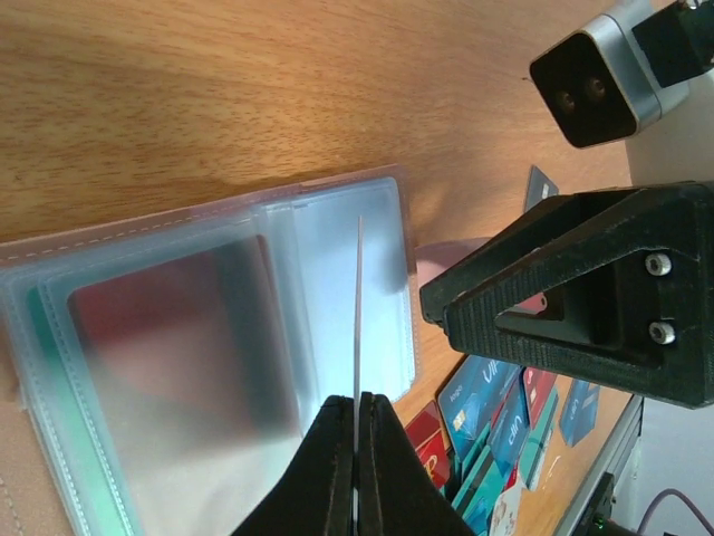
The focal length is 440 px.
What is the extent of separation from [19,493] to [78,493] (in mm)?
13

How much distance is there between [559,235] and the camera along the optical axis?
17.5cm

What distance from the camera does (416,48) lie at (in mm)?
190

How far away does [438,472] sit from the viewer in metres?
0.242

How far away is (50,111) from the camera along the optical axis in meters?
0.098

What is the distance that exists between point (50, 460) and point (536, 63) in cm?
20.3

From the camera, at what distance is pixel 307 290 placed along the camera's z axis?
0.479 feet

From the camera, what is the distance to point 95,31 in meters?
0.103

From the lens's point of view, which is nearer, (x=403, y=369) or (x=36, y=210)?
(x=36, y=210)

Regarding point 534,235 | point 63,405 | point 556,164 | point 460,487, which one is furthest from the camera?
point 556,164

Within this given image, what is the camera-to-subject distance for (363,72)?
0.168m

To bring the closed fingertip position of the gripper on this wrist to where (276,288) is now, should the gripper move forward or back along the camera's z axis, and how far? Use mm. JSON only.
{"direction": "forward", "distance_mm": 40}

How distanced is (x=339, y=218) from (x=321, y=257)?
16mm

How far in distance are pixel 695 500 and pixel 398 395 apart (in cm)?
81.9

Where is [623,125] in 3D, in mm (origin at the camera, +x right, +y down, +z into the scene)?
(96, -49, 154)

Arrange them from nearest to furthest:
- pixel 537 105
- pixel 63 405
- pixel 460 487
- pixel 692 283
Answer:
pixel 63 405 < pixel 692 283 < pixel 460 487 < pixel 537 105

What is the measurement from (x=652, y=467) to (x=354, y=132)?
87.4 centimetres

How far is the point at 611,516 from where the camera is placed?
2.009ft

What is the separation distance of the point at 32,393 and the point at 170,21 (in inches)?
3.84

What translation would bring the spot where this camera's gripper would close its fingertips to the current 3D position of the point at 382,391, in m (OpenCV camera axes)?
(0.011, 0.019, 0.087)

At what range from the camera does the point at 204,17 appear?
0.397 ft

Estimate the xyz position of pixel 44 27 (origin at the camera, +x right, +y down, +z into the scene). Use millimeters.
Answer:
(-68, -52, 96)

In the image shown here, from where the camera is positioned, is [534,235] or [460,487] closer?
[534,235]

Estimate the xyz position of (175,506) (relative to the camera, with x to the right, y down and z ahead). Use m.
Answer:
(-0.049, 0.066, 0.118)

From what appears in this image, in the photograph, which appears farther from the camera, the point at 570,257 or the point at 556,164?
the point at 556,164

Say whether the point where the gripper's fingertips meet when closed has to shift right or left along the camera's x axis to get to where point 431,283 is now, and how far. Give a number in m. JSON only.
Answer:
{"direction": "right", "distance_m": 0.030}

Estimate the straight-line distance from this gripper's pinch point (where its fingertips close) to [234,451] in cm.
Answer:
5.5
